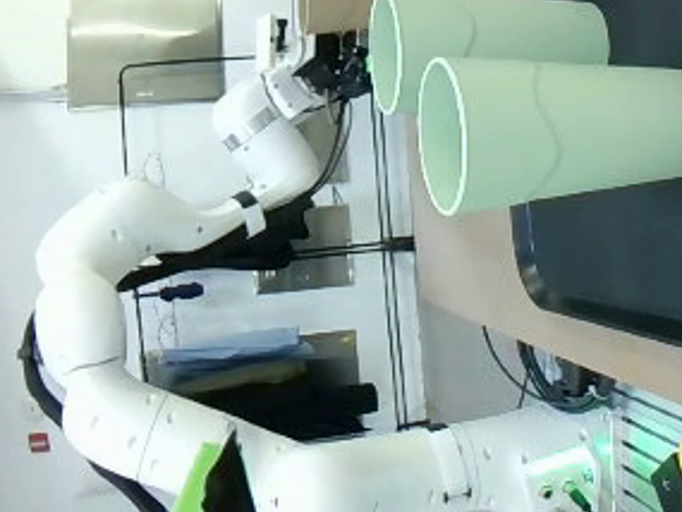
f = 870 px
[request] Is it more than 2.1 m from the camera to the spot at pixel (388, 314)?
[reply] Yes
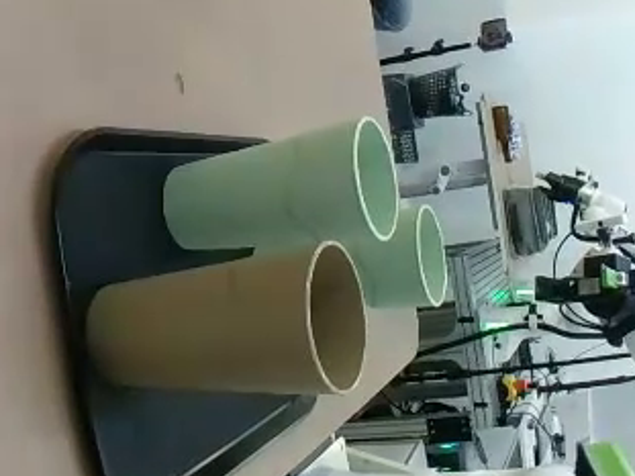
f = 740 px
[request] Is it more than 0.3 m from the camera to the spot at pixel (317, 313)?
[reply] Yes
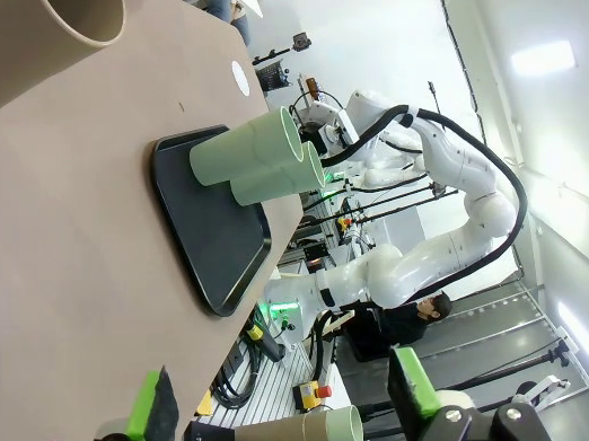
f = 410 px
[request] Is it more than 2 m from the camera to the spot at pixel (405, 38)?
[reply] Yes
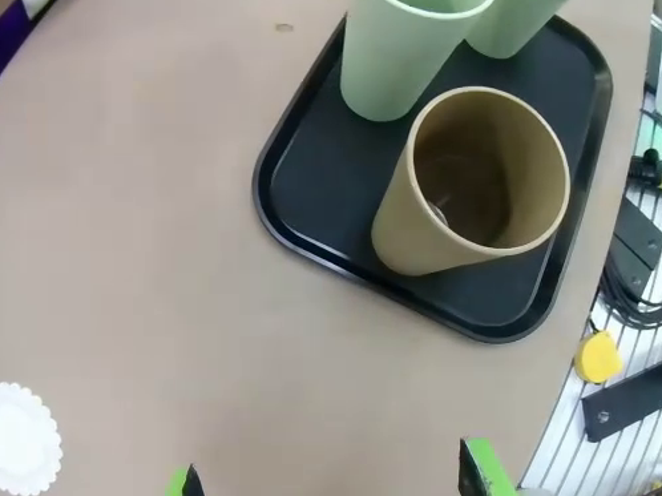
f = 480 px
[request] Is it more than 0.75 m from the camera to the spot at pixel (181, 269)?
[reply] No
